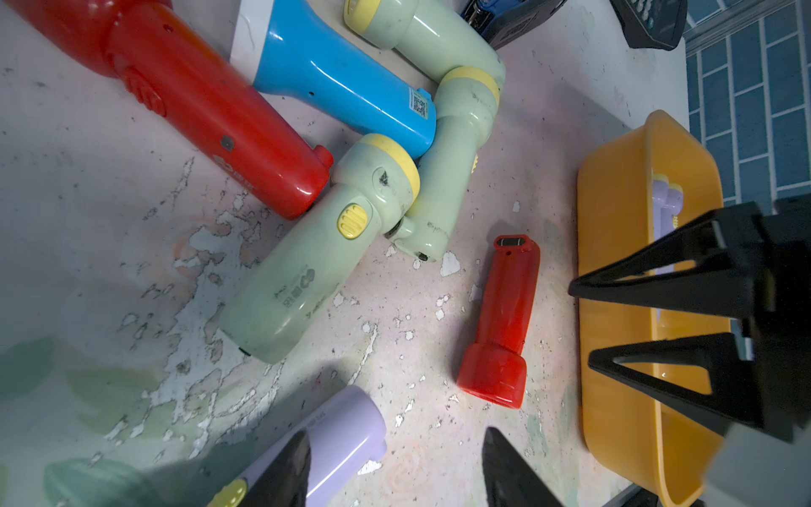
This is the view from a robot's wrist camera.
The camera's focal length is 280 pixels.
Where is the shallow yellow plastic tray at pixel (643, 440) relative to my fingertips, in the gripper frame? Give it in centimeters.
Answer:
21.4 cm right; 14.4 cm down; 9.3 cm forward
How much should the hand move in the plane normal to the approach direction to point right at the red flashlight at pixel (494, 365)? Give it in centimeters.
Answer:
6.6 cm right; 5.1 cm down
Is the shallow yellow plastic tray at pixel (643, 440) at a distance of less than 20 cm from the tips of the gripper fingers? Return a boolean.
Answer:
false
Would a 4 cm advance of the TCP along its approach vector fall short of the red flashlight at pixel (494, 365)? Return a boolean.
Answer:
true
